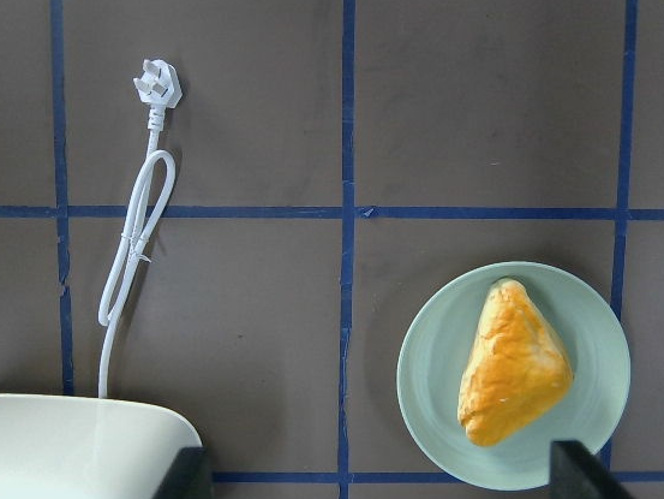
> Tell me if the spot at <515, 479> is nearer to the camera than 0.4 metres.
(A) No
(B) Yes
A
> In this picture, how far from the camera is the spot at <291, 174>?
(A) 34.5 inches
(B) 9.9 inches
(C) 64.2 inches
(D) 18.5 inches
D
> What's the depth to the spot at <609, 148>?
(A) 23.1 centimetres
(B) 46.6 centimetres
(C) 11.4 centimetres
B
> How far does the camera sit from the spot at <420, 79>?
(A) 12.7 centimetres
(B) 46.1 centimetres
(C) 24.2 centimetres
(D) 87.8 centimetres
B
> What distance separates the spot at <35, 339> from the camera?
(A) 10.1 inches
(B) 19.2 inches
B
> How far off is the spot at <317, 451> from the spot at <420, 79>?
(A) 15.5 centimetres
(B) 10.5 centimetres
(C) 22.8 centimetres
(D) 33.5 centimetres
D
